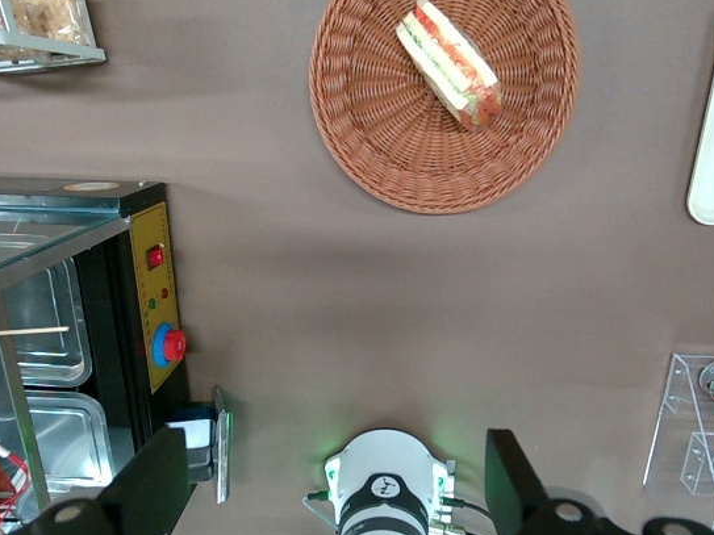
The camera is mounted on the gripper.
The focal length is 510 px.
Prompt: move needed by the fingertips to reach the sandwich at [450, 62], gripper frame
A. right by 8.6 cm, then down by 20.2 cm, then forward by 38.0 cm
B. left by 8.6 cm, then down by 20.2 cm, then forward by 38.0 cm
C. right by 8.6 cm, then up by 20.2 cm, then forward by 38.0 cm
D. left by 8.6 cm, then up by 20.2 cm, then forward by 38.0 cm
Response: C

